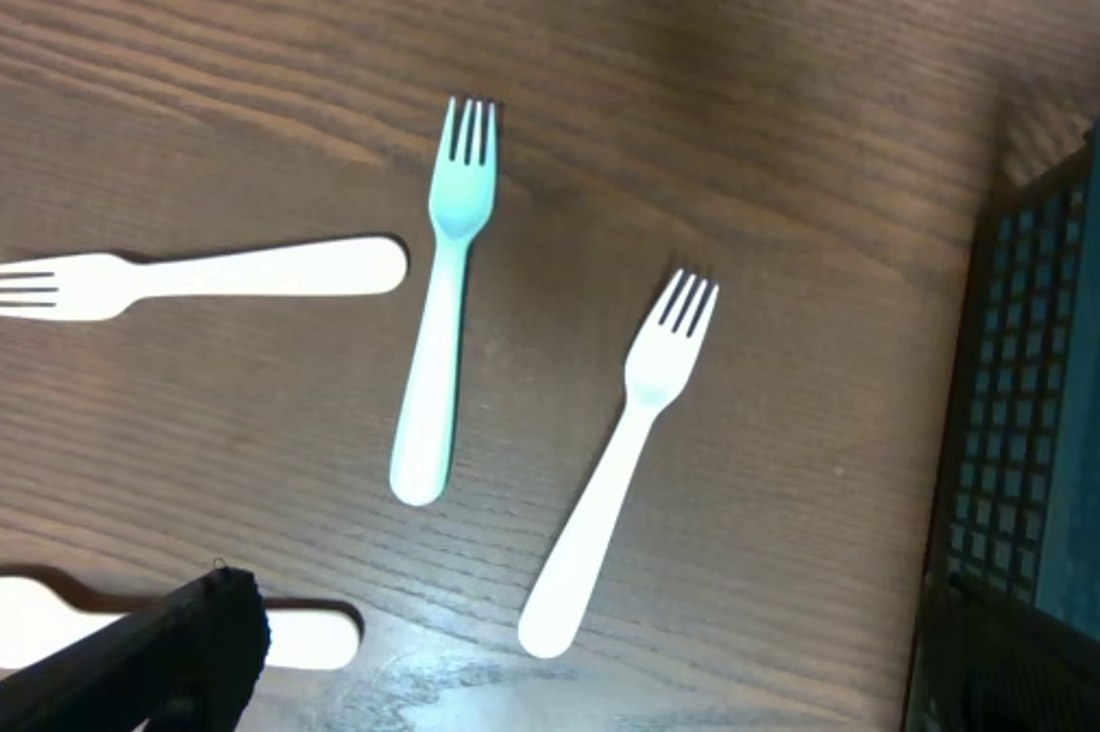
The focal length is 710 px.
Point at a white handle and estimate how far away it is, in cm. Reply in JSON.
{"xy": [552, 615], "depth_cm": 28.0}
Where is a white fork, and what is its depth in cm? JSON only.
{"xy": [79, 288], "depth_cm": 27.8}
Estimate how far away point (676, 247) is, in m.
0.292
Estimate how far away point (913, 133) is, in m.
0.300
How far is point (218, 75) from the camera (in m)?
0.288
